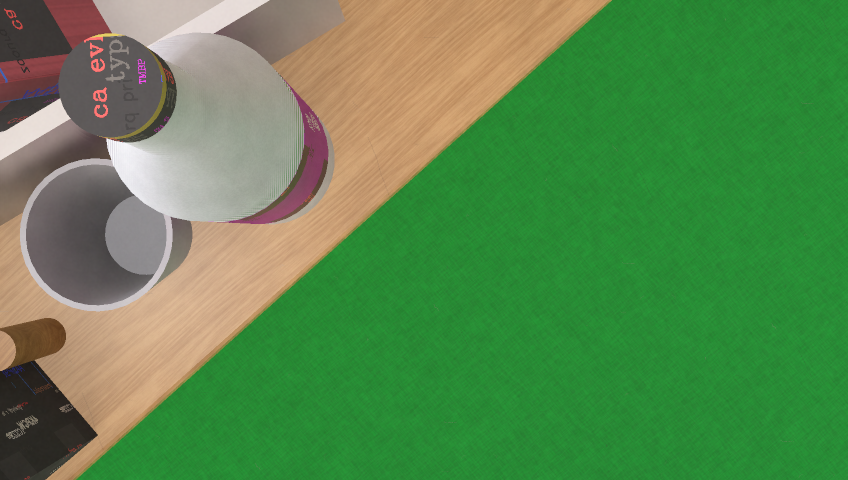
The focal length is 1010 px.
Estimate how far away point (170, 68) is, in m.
0.313
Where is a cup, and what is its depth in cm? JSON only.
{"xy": [97, 238], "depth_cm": 57.7}
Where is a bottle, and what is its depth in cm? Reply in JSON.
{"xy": [200, 127], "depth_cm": 34.3}
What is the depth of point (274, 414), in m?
1.521
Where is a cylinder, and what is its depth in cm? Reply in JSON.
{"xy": [30, 341], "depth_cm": 53.9}
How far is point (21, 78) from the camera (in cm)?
48.9
